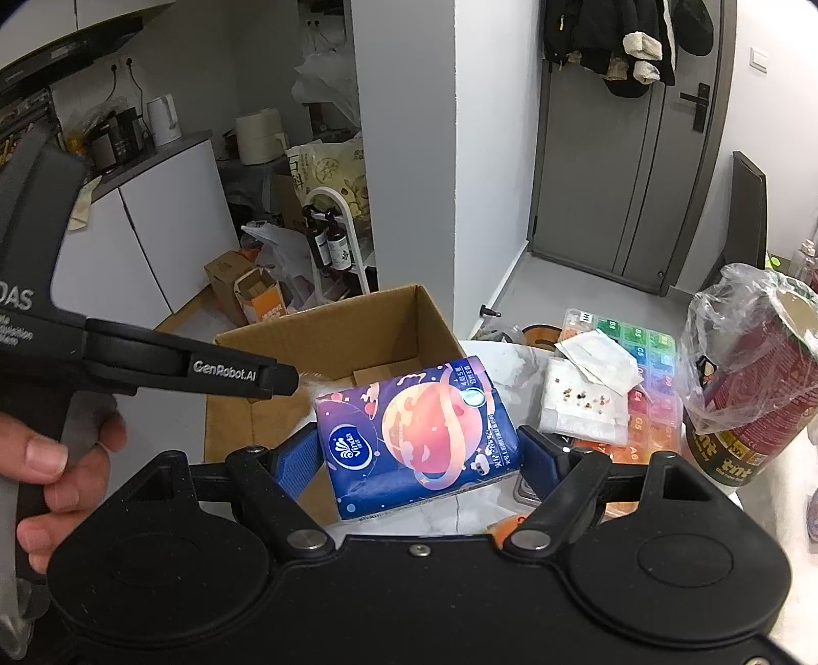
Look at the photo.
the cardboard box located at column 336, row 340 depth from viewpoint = 353 millimetres
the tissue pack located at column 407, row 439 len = 63 millimetres
